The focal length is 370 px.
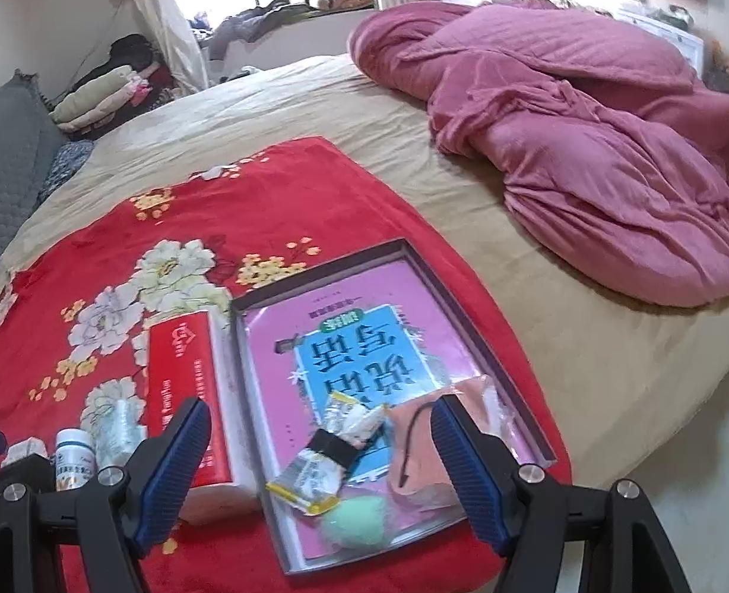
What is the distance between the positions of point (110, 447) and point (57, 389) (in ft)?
0.814

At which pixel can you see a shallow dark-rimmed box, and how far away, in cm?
(484, 347), 32.5 cm

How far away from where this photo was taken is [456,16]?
838 millimetres

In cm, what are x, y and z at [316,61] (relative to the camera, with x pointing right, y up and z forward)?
(-19.7, 110.7, 144.9)

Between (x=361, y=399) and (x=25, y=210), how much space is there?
1463 millimetres

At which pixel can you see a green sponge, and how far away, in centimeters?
[356,524], 21.6 centimeters

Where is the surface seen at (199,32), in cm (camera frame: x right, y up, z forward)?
(-120.9, 208.2, 207.8)

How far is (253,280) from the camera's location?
47.3 cm

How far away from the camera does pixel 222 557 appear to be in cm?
22.8

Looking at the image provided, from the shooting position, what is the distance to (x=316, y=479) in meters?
0.254

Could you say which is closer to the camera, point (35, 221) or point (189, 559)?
point (189, 559)

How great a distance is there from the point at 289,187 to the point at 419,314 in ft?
1.190

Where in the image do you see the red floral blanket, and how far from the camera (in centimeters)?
(102,245), 58.9 centimeters

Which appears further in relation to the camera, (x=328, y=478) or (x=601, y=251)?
(x=601, y=251)

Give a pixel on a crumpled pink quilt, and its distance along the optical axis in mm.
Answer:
(593, 144), 371 mm

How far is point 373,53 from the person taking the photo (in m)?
0.865

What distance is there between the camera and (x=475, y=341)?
0.338m

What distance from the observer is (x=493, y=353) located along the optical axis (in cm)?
31.2

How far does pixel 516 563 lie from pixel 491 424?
196mm

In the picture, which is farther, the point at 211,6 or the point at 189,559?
the point at 211,6

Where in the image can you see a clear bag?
(421, 459)

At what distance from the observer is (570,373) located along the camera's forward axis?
0.324 metres
